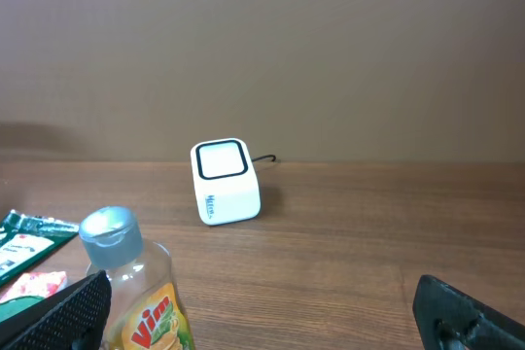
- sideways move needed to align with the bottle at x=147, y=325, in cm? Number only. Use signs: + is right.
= -7.0
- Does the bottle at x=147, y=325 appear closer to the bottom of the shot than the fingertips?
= yes
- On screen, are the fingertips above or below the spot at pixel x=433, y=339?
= above
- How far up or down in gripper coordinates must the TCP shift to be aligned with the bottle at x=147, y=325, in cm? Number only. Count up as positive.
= -9.1
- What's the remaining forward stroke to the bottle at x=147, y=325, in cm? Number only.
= 6.3
